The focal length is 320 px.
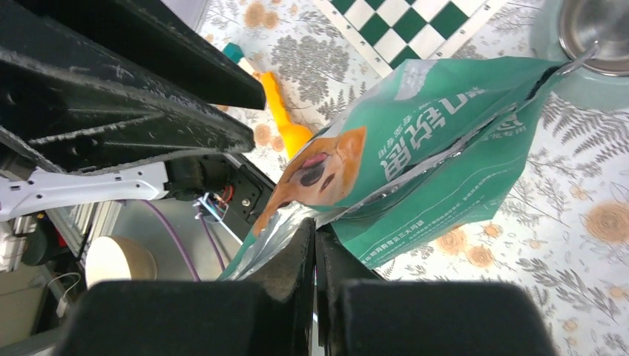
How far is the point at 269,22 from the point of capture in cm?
57.0

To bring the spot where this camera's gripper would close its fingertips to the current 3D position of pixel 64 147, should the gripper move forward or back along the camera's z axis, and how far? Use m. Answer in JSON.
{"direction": "back", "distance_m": 0.023}

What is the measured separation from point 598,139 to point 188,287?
0.47 m

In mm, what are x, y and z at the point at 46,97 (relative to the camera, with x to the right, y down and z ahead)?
(-98, -30, 114)

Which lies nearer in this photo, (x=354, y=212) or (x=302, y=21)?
(x=354, y=212)

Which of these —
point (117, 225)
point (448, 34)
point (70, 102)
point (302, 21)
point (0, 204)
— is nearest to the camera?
point (70, 102)

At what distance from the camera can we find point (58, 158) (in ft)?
0.41

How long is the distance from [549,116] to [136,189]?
550 millimetres

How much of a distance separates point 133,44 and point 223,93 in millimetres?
39

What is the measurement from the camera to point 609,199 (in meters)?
0.35

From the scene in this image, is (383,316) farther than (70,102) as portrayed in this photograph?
No

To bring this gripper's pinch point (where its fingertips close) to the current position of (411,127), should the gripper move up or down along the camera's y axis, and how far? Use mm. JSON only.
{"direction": "up", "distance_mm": 43}

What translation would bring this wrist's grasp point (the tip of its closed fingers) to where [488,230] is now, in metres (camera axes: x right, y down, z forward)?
(0.223, 0.045, 0.265)

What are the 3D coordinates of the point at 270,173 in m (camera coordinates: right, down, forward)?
(-0.085, -0.015, 0.581)

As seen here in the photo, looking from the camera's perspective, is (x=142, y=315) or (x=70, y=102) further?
(x=70, y=102)

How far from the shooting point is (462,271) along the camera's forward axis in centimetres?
43.1

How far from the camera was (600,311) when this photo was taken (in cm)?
36.2

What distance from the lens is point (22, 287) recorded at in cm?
171.2

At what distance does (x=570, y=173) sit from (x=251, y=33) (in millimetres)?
543

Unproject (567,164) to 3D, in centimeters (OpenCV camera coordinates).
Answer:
(29.2, -2.0, 37.2)

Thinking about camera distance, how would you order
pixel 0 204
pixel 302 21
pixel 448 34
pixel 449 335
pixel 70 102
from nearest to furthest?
pixel 449 335, pixel 70 102, pixel 0 204, pixel 448 34, pixel 302 21

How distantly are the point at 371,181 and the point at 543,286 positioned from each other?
37.3 centimetres

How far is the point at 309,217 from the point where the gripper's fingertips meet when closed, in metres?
0.01

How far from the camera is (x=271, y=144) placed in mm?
576

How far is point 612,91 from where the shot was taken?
322 millimetres

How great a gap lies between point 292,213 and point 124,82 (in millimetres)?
83

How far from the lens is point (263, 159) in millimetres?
586
